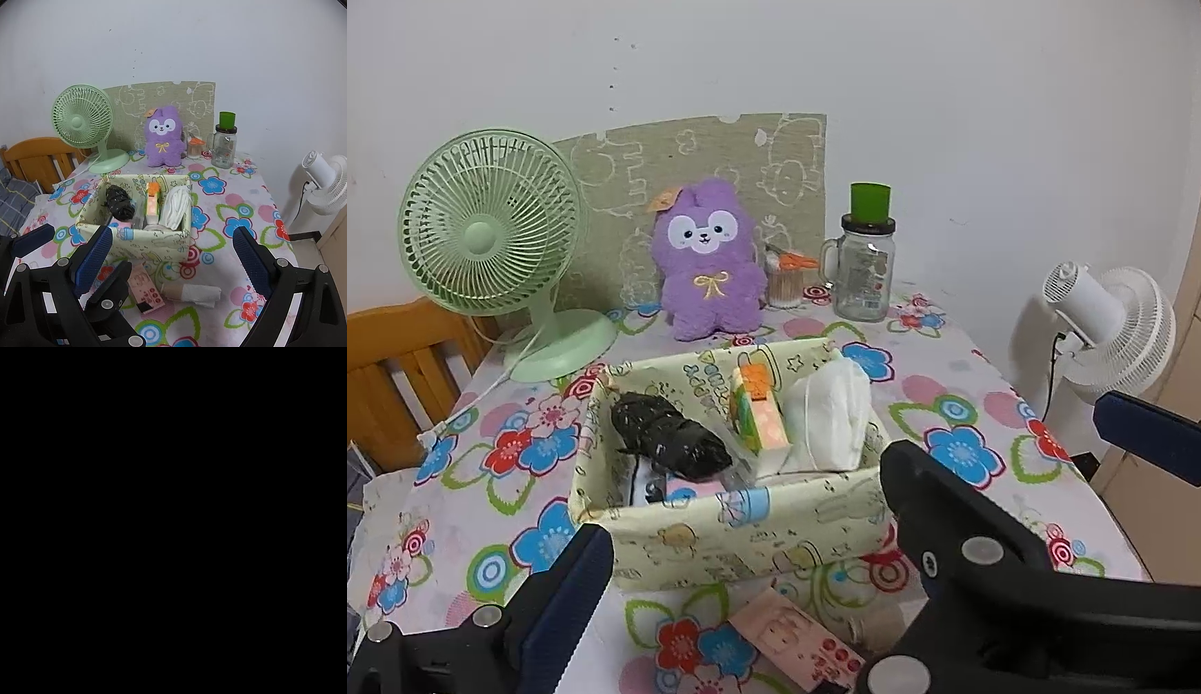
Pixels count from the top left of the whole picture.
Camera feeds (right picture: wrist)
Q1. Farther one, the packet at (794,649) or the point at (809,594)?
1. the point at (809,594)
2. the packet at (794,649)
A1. 1

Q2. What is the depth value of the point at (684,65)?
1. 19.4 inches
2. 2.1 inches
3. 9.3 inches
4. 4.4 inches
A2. 1

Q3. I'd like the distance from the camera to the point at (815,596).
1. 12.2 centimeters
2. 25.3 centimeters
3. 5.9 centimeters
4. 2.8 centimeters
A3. 2

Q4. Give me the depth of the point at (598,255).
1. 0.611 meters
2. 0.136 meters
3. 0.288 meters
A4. 1

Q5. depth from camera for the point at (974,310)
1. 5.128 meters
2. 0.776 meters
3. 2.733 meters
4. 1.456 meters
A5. 2

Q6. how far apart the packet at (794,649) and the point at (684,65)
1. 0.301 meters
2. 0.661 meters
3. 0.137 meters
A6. 2

